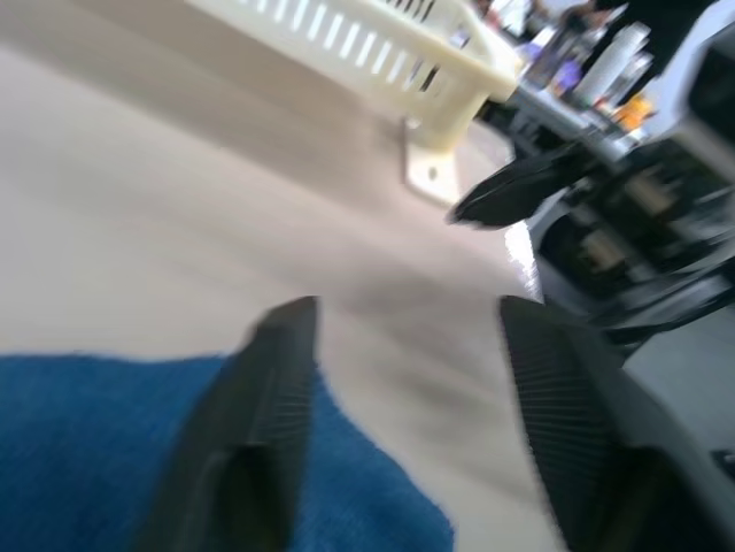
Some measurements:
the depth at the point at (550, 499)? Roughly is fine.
3 inches.
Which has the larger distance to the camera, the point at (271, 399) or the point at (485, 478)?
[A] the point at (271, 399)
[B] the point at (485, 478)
[B]
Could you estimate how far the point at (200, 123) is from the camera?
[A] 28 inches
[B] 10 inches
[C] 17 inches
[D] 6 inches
[B]
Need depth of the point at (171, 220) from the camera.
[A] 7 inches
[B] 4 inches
[A]
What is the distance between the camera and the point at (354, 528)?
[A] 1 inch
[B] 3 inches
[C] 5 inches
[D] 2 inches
[C]
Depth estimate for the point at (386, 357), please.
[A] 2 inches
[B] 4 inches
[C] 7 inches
[C]
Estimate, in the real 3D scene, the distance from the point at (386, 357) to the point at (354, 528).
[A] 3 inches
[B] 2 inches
[A]
